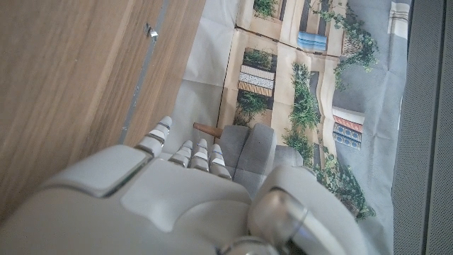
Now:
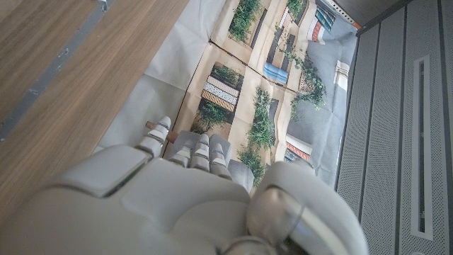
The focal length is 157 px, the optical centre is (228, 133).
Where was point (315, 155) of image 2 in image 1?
[369, 124]
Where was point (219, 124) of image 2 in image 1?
[259, 112]
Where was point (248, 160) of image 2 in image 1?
[294, 142]
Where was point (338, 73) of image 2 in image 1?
[394, 18]
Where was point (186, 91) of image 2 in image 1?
[223, 86]
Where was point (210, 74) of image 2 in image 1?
[243, 63]
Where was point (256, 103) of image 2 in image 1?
[295, 81]
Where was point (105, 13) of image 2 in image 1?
[155, 44]
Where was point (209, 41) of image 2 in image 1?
[236, 27]
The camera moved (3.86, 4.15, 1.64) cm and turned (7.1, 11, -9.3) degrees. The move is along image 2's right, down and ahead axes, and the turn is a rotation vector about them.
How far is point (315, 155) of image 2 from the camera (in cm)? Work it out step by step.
Same point in image 1: (369, 124)
Lens distortion: small
With the camera's turn undone = (369, 124) rotated by (-7.1, -11, 9.3) degrees = (321, 161)
Shift in x = 321 − 315 = 6 px, too small to triangulate
Depth ≈ 73.2 cm
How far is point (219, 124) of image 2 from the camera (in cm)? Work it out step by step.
Same point in image 1: (259, 112)
Lens distortion: small
With the camera's turn undone = (259, 112) rotated by (-7.1, -11, 9.3) degrees = (230, 134)
Shift in x = 230 − 219 = 11 px
Pixels from centre = 230 − 228 = 2 px
Depth = (focal length × move right − pixels from centre × move ahead) / shift = (157 × 3.86 − 2 × 1.64) / 11 = (606.02 − 3.28) / 11 = 602.74 / 11 = 54.8 cm
